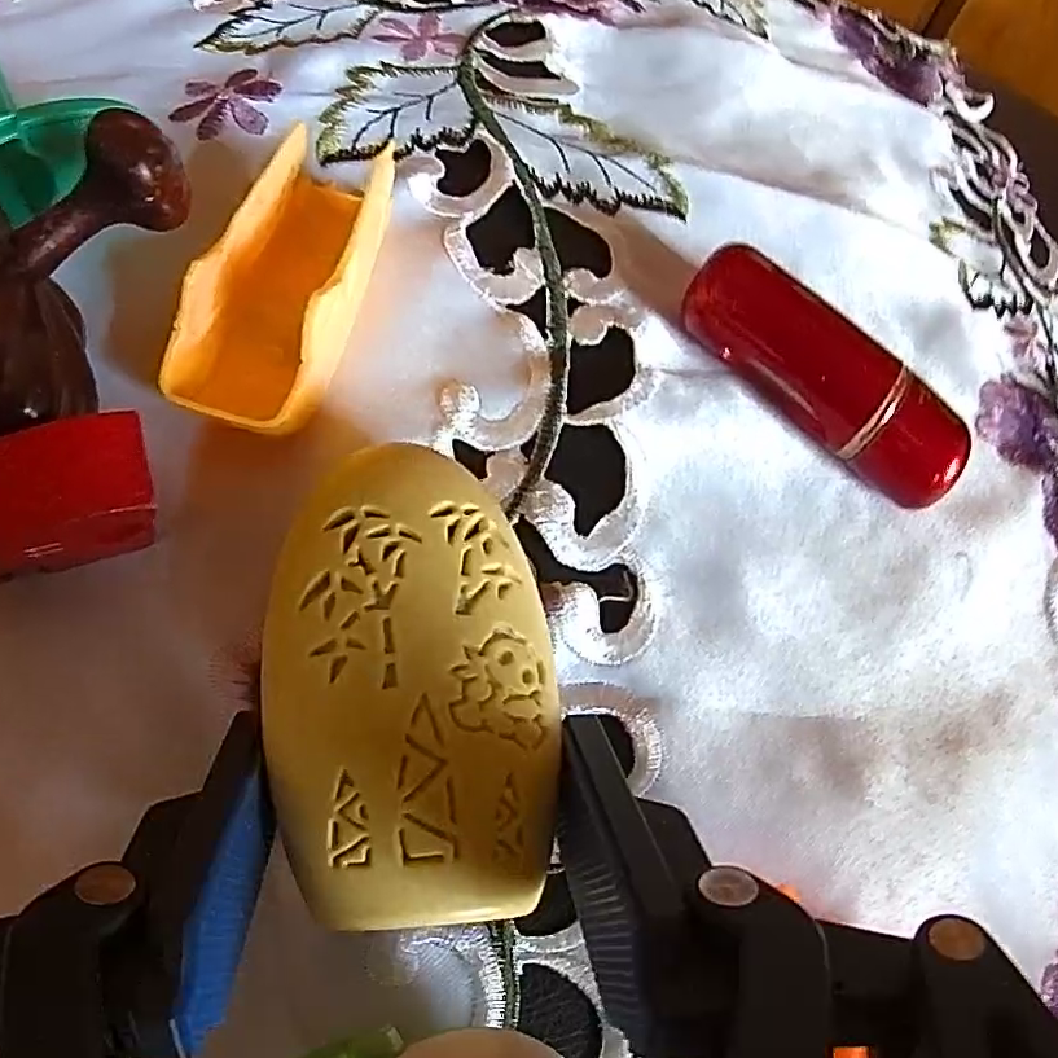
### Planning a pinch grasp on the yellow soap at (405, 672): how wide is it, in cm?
About 4.0 cm.

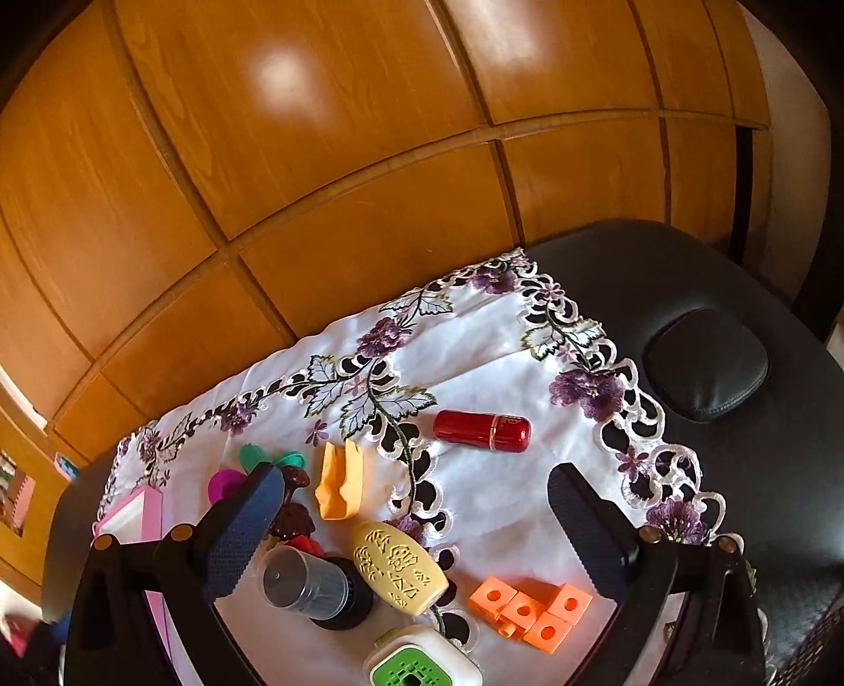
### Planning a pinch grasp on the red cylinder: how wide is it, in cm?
About 2.4 cm.

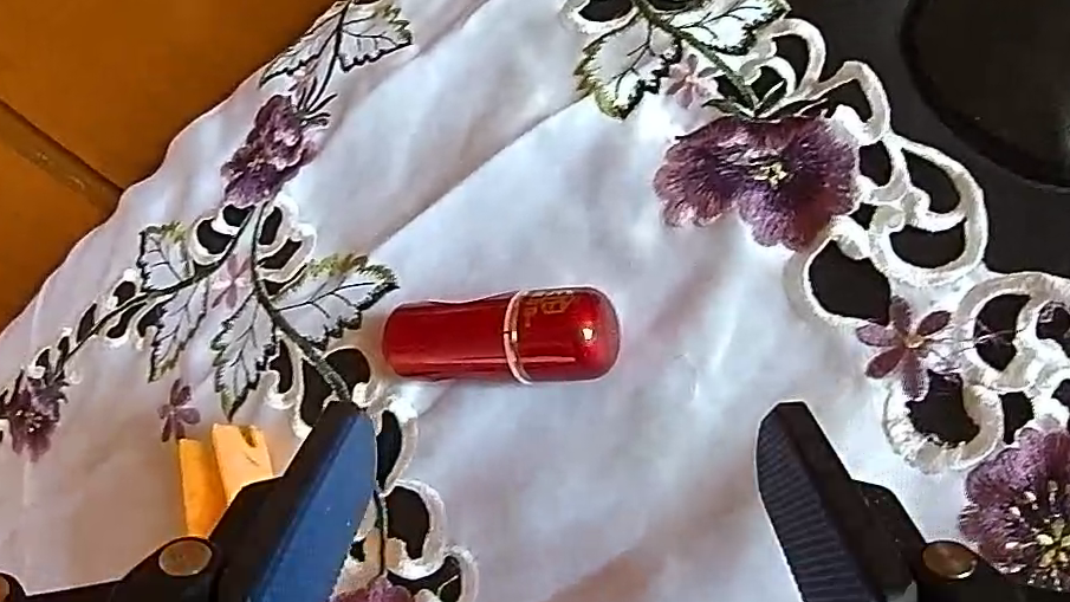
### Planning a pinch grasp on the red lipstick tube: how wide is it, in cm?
About 2.3 cm.

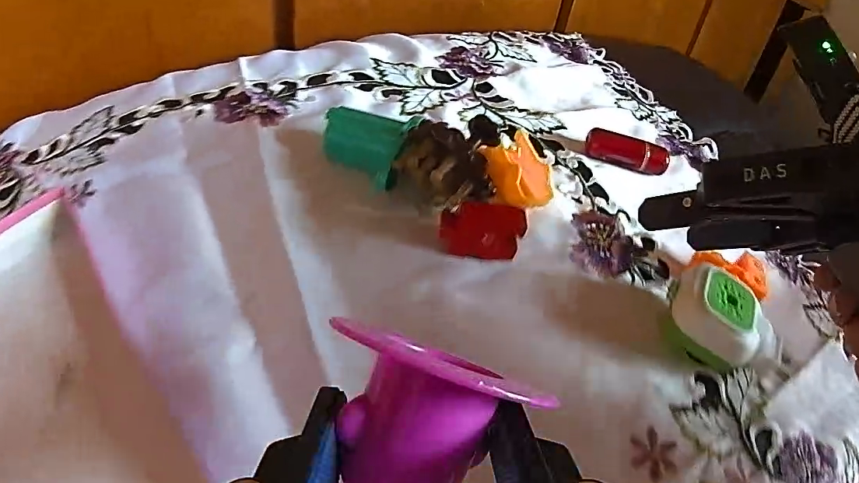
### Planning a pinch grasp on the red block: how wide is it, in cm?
About 3.1 cm.

